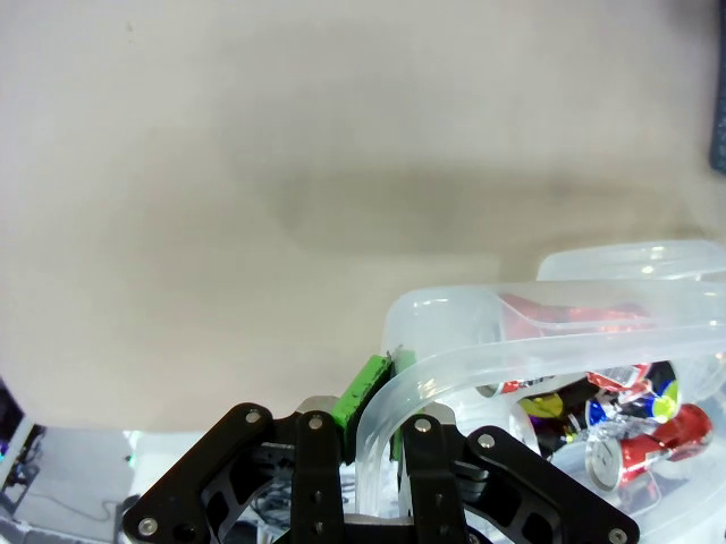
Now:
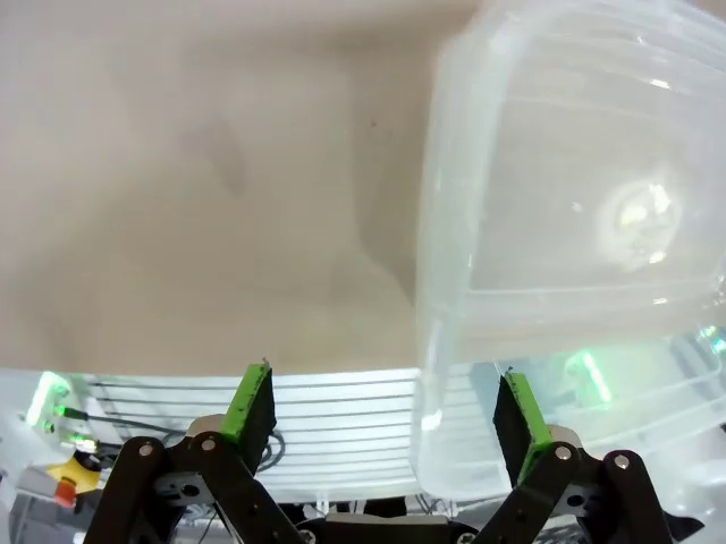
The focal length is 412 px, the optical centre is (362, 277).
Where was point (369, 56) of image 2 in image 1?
[512, 265]
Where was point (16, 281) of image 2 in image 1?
[288, 374]
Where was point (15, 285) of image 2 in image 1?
[286, 376]
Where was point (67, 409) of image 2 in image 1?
hidden
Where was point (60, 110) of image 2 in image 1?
[356, 287]
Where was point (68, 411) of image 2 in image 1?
hidden
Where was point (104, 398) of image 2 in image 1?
hidden
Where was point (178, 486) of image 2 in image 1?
on the gripper
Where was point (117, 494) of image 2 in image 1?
on the gripper
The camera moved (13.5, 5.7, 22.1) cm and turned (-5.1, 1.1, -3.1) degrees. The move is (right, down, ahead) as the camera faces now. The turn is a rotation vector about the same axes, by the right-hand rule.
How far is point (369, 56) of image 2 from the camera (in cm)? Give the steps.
In image 1: (512, 265)
Lens distortion: too large to triangulate
Depth ≈ 15.8 cm
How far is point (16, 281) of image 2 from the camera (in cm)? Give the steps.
In image 1: (288, 374)
Lens distortion: too large to triangulate
Depth ≈ 19.9 cm
